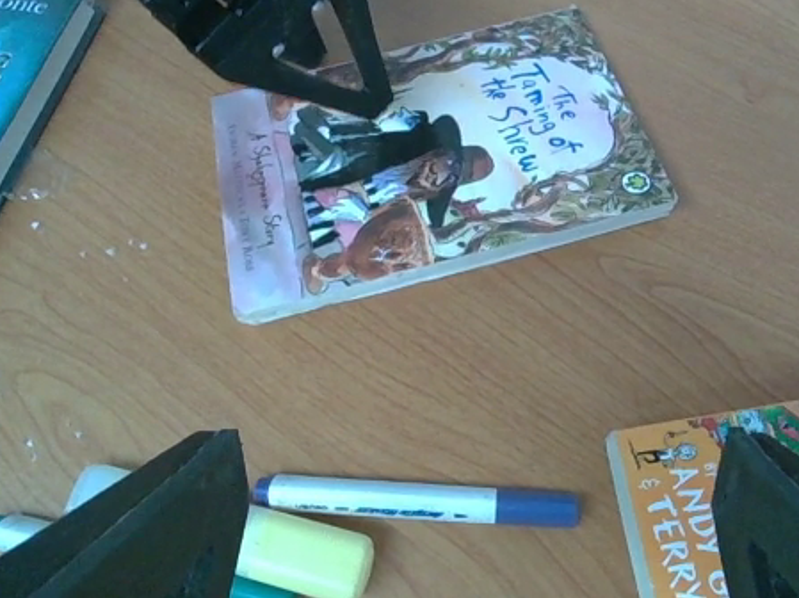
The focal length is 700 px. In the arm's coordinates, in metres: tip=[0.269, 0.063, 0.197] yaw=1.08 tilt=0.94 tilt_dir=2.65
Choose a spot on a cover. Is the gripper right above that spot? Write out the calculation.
Cover: at (509, 148)
Where the gripper would land: (482, 548)
Error right in the image ≈ 0.012 m
Error up in the image ≈ 0.173 m
Image right, in the arm's axes = (cos(yaw), sin(yaw)) = (cos(1.08), sin(1.08)) = (0.471, 0.882)
Image up, in the arm's axes = (-sin(yaw), cos(yaw)) = (-0.882, 0.471)
Move = error right * image right + error up * image up = 0.012 * (0.471, 0.882) + 0.173 * (-0.882, 0.471) = (-0.147, 0.092) m
Target = tip + move = (0.269, 0.063) + (-0.147, 0.092) = (0.122, 0.155) m
Length of the move = sqrt((-0.147)^2 + 0.092^2) = 0.173 m
Lined up (within 0.02 m)? 0.173 >= 0.02, so no
